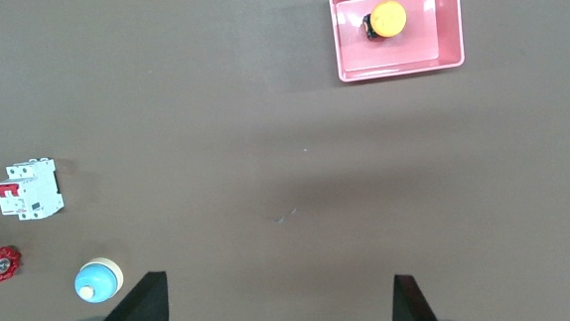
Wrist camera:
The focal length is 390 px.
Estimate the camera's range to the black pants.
I can't spot any black pants.
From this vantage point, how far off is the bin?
46.5 cm or so.
